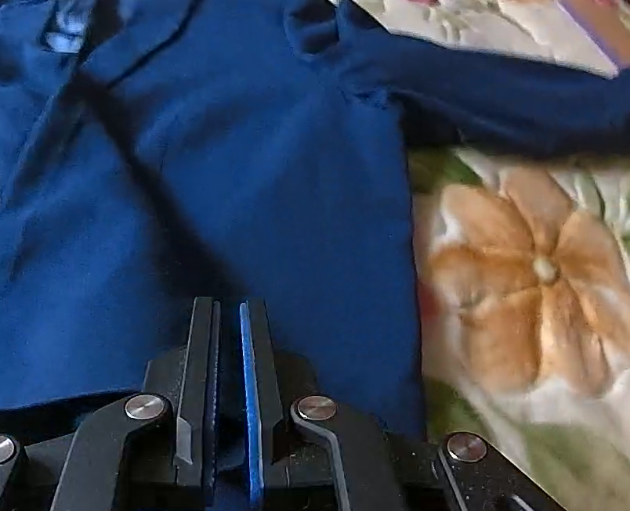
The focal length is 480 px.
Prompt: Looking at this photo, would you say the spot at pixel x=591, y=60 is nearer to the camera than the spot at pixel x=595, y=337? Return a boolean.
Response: False

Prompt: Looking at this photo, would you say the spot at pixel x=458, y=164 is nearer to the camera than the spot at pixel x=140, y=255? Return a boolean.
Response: False

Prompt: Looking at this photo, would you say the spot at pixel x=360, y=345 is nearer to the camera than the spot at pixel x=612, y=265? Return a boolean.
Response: True

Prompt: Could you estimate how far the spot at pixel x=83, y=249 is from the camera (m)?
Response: Approximately 0.16 m.

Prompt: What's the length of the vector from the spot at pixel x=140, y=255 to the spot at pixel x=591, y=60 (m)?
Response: Approximately 0.49 m.

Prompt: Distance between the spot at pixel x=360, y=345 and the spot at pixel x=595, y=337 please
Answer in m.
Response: Approximately 0.14 m.

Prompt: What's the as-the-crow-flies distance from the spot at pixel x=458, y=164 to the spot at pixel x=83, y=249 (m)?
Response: Approximately 0.22 m.

